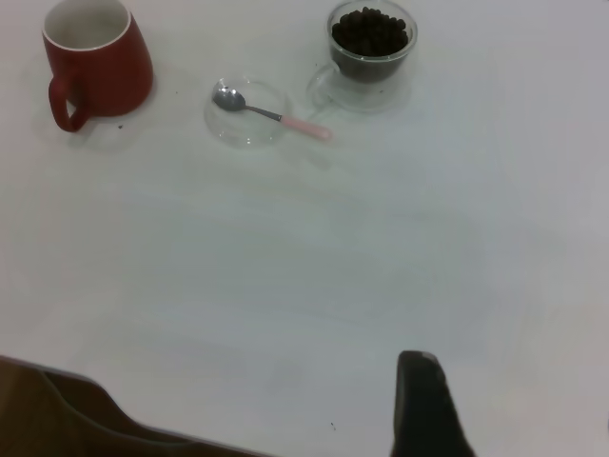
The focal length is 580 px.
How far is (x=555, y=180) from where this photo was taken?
56.1 cm

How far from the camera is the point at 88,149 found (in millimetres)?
561

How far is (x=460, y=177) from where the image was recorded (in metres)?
0.560

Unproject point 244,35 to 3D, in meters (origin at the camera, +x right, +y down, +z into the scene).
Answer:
(-0.061, -0.218, 0.641)

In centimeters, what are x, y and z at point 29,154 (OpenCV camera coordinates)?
(-25.7, -7.5, 55.5)

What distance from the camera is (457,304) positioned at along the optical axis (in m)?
0.497

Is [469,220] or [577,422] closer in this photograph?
[577,422]

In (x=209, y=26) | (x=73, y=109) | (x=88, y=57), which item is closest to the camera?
(x=88, y=57)

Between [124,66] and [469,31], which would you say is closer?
[124,66]

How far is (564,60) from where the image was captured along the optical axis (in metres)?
0.638

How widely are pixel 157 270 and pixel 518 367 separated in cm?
31.1

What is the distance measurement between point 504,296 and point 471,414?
4.25 inches

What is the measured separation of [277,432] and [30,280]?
0.802ft

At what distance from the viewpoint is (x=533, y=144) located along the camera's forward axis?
1.907ft

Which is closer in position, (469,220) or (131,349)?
(131,349)

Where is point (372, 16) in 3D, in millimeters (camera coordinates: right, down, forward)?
(70, -209, 561)

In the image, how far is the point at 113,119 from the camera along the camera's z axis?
57.8cm

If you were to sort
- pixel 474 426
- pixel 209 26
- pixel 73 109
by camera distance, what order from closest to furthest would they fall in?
pixel 474 426 < pixel 73 109 < pixel 209 26

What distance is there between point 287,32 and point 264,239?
10.26 inches

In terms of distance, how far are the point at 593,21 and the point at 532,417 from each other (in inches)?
18.48

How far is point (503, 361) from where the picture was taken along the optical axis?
18.68 inches

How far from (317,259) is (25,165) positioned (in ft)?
0.950

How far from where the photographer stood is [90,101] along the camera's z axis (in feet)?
1.804
